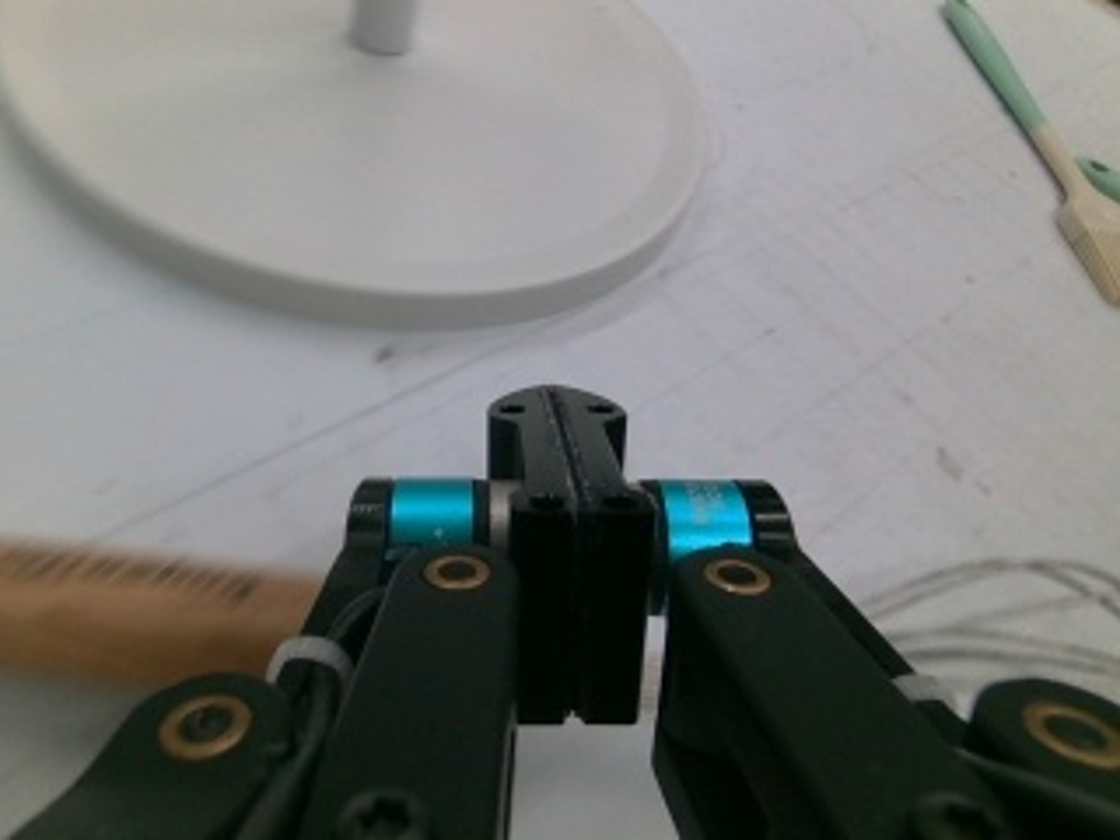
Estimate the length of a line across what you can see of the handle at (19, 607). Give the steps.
Actual size ≈ 1.8 cm
Edges: (13, 666), (27, 548)
Apparent size = √((27 - 13)² + (666 - 548)²) = 119 px
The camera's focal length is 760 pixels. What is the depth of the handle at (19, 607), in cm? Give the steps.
Distance from the camera = focal length × actual size / apparent size = 760 × 1.8 / 119 = 11.5 cm
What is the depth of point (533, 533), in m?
0.07
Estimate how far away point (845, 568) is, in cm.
17.2
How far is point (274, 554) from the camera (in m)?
0.15
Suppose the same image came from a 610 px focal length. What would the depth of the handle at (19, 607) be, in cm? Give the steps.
Distance from the camera = focal length × actual size / apparent size = 610 × 1.8 / 119 = 9.2 cm
